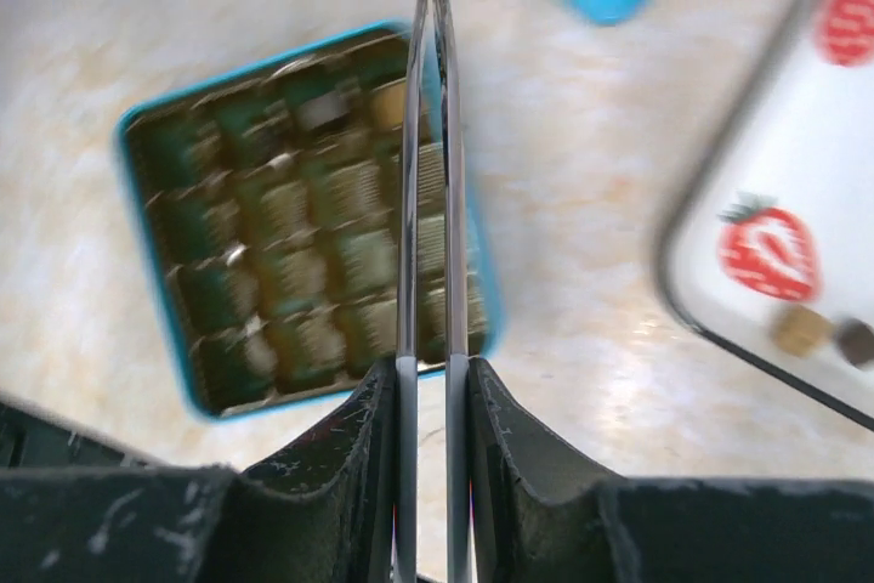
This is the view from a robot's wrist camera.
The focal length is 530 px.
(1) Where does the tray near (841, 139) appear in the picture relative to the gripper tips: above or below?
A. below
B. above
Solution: B.
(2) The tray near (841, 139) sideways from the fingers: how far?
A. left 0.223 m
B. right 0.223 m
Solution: B.
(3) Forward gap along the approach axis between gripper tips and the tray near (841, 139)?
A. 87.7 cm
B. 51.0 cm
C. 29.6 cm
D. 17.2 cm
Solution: D.
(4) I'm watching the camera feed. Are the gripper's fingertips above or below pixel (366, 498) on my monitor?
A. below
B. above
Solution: B.
